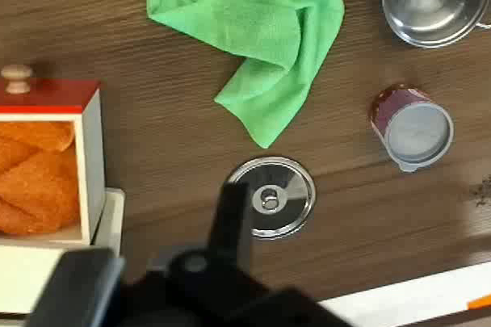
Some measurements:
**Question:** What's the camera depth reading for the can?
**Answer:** 55.4 cm.

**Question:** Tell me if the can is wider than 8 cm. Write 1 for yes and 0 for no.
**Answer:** 0

